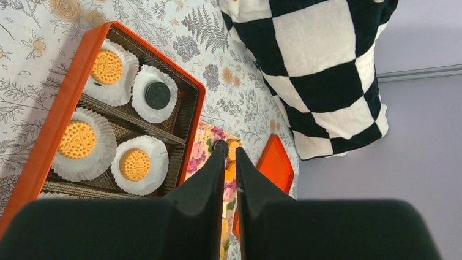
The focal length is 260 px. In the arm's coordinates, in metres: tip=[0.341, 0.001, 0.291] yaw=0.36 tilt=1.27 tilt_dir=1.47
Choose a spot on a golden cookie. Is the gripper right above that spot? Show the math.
Golden cookie: at (79, 138)
Spot straight below the gripper: (55, 151)
Error right in the image ~ 0.039 m
Error up in the image ~ 0.016 m
Image right, in the arm's axes = (cos(yaw), sin(yaw)) = (cos(0.36), sin(0.36)) = (0.936, 0.352)
Image up, in the arm's axes = (-sin(yaw), cos(yaw)) = (-0.352, 0.936)
Move = error right * image right + error up * image up = 0.039 * (0.936, 0.352) + 0.016 * (-0.352, 0.936) = (0.031, 0.029) m
Target = tip + move = (0.341, 0.001) + (0.031, 0.029) = (0.372, 0.030) m
Distance to move = sqrt(0.031**2 + 0.029**2) = 0.042 m
Lined up (within 0.02 m)? 0.042 >= 0.02, so no
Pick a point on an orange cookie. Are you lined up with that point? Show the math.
Orange cookie: at (134, 163)
Spot straight below the gripper: (55, 151)
Error right in the image ~ 0.123 m
Error up in the image ~ -0.016 m
Image right, in the arm's axes = (cos(yaw), sin(yaw)) = (cos(0.36), sin(0.36)) = (0.936, 0.352)
Image up, in the arm's axes = (-sin(yaw), cos(yaw)) = (-0.352, 0.936)
Move = error right * image right + error up * image up = 0.123 * (0.936, 0.352) + (-0.016) * (-0.352, 0.936) = (0.121, 0.028) m
Target = tip + move = (0.341, 0.001) + (0.121, 0.028) = (0.462, 0.029) m
Distance to move = sqrt(0.121**2 + 0.028**2) = 0.124 m
Lined up (within 0.02 m)? 0.124 >= 0.02, so no
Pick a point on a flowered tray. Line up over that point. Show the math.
Flowered tray: at (210, 133)
Spot straight below the gripper: (55, 151)
Error right in the image ~ 0.313 m
Error up in the image ~ 0.042 m
Image right, in the arm's axes = (cos(yaw), sin(yaw)) = (cos(0.36), sin(0.36)) = (0.936, 0.352)
Image up, in the arm's axes = (-sin(yaw), cos(yaw)) = (-0.352, 0.936)
Move = error right * image right + error up * image up = 0.313 * (0.936, 0.352) + 0.042 * (-0.352, 0.936) = (0.278, 0.149) m
Target = tip + move = (0.341, 0.001) + (0.278, 0.149) = (0.619, 0.150) m
Distance to move = sqrt(0.278**2 + 0.149**2) = 0.315 m
Lined up before moving (within 0.02 m)? 0.315 >= 0.02, so no
